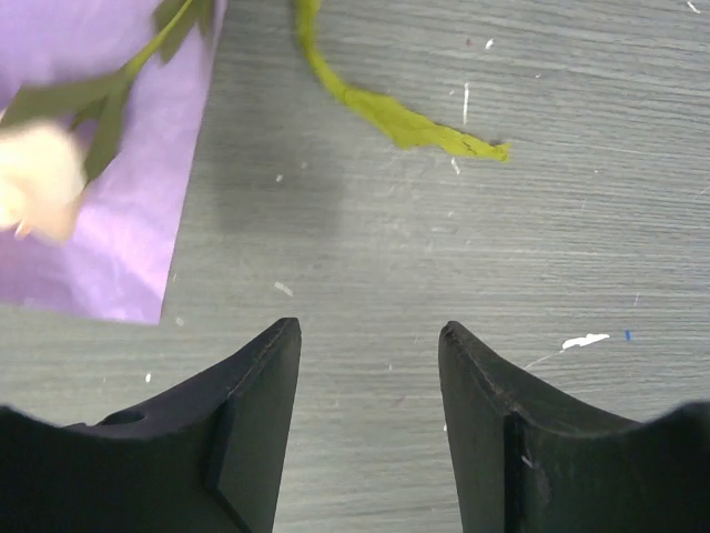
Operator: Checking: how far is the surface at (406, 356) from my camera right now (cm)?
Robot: That's 24.6 cm.
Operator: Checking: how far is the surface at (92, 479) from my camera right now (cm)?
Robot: That's 4.8 cm.
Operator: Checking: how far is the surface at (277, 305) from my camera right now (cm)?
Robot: That's 22.4 cm.
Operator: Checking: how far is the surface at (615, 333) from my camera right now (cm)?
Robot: That's 26.3 cm.
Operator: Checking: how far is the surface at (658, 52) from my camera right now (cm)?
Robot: That's 20.8 cm.
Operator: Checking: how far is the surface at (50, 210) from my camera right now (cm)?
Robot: That's 15.8 cm.
